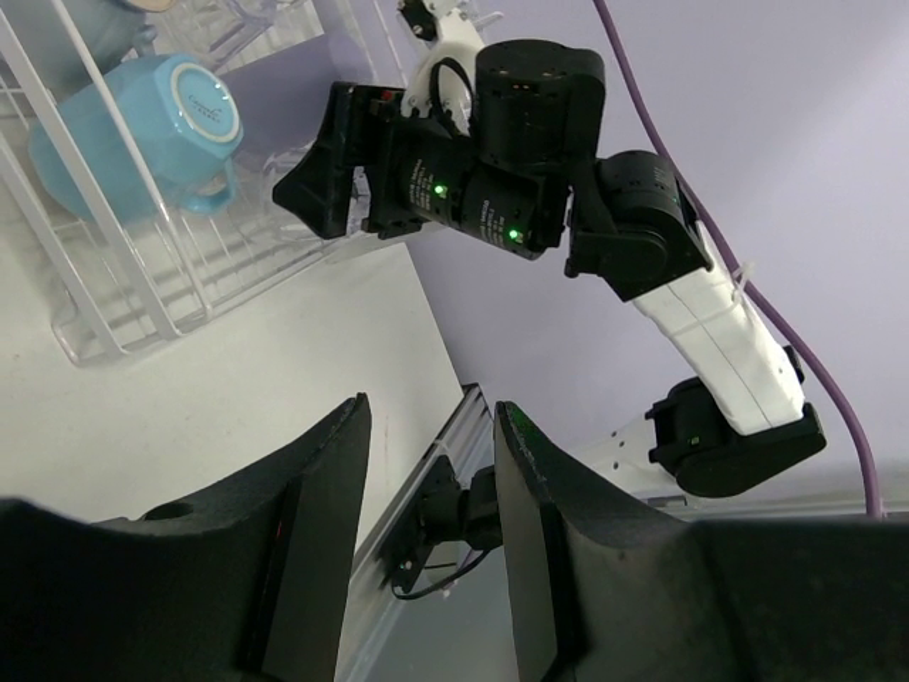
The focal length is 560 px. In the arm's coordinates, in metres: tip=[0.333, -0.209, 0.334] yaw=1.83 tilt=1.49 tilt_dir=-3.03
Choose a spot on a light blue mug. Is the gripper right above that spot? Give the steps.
Light blue mug: pixel (181, 117)
Spot straight below the gripper: left of the image
Gap right in the image ≈ -0.017 m, ignoring height (the point only appears right of the landing spot because of the viewpoint)
Gap up in the image ≈ 0.203 m
Image right, in the arm's axes = (cos(yaw), sin(yaw)) = (cos(1.83), sin(1.83)) = (-0.256, 0.967)
Image up, in the arm's axes = (-sin(yaw), cos(yaw)) = (-0.967, -0.256)
Move = gap right × image right + gap up × image up = -0.017 × (-0.256, 0.967) + 0.203 × (-0.967, -0.256) = (-0.192, -0.068) m
Target = tip + move = (0.333, -0.209) + (-0.192, -0.068) = (0.141, -0.277) m
Distance to move = √((-0.192)² + (-0.068)²) = 0.204 m
Lined up (within 0.02 m)? 0.204 ≥ 0.02, so no
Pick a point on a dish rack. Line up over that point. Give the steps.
Dish rack: pixel (147, 284)
Spot straight below the gripper: left of the image
Gap right in the image ≈ 0.022 m
Gap up in the image ≈ 0.132 m
Image right, in the arm's axes = (cos(yaw), sin(yaw)) = (cos(1.83), sin(1.83)) = (-0.256, 0.967)
Image up, in the arm's axes = (-sin(yaw), cos(yaw)) = (-0.967, -0.256)
Move = gap right × image right + gap up × image up = 0.022 × (-0.256, 0.967) + 0.132 × (-0.967, -0.256) = (-0.133, -0.013) m
Target = tip + move = (0.333, -0.209) + (-0.133, -0.013) = (0.200, -0.222) m
Distance to move = √((-0.133)² + (-0.013)²) = 0.134 m
Lined up to begin with (within 0.02 m)? 0.134 ≥ 0.02, so no
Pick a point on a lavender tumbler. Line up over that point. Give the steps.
Lavender tumbler: pixel (279, 91)
Spot straight below the gripper: left of the image
Gap right in the image ≈ 0.050 m
Gap up in the image ≈ 0.322 m
Image right, in the arm's axes = (cos(yaw), sin(yaw)) = (cos(1.83), sin(1.83)) = (-0.256, 0.967)
Image up, in the arm's axes = (-sin(yaw), cos(yaw)) = (-0.967, -0.256)
Move = gap right × image right + gap up × image up = 0.050 × (-0.256, 0.967) + 0.322 × (-0.967, -0.256) = (-0.324, -0.034) m
Target = tip + move = (0.333, -0.209) + (-0.324, -0.034) = (0.009, -0.243) m
Distance to move = √((-0.324)² + (-0.034)²) = 0.326 m
Lined up to begin with (within 0.02 m)? 0.326 ≥ 0.02, so no
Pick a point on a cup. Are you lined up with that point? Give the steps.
Cup: pixel (111, 27)
Spot straight below the gripper: left of the image
Gap right in the image ≈ -0.055 m, ignoring height (the point only appears right of the landing spot because of the viewpoint)
Gap up in the image ≈ 0.267 m
Image right, in the arm's axes = (cos(yaw), sin(yaw)) = (cos(1.83), sin(1.83)) = (-0.256, 0.967)
Image up, in the arm's axes = (-sin(yaw), cos(yaw)) = (-0.967, -0.256)
Move = gap right × image right + gap up × image up = -0.055 × (-0.256, 0.967) + 0.267 × (-0.967, -0.256) = (-0.244, -0.122) m
Target = tip + move = (0.333, -0.209) + (-0.244, -0.122) = (0.089, -0.331) m
Distance to move = √((-0.244)² + (-0.122)²) = 0.273 m
Lined up (within 0.02 m)? 0.273 ≥ 0.02, so no
